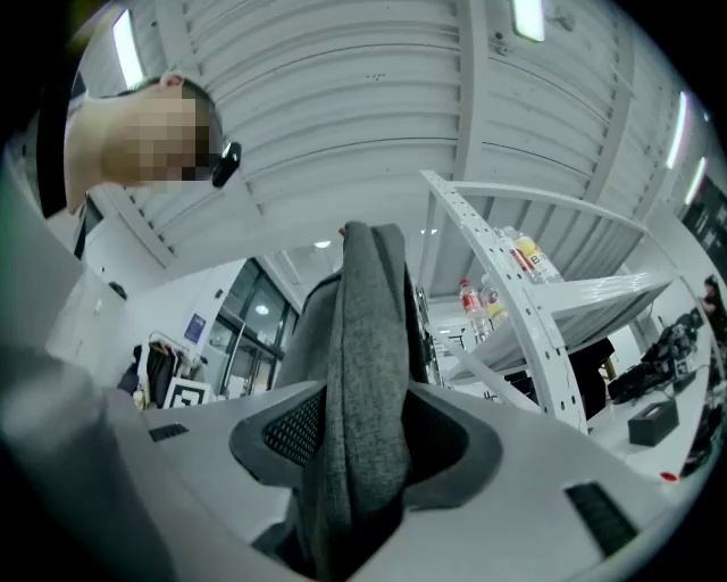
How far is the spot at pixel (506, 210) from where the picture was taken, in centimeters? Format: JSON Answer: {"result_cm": 47.4}
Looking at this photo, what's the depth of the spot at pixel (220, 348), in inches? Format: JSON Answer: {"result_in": 112.9}
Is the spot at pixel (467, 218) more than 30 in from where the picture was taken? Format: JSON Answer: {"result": false}
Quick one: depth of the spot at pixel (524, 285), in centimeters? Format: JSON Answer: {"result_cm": 19.3}
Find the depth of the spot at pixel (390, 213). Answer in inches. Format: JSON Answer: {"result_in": 53.3}
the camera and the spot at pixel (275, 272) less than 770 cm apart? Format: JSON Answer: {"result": true}
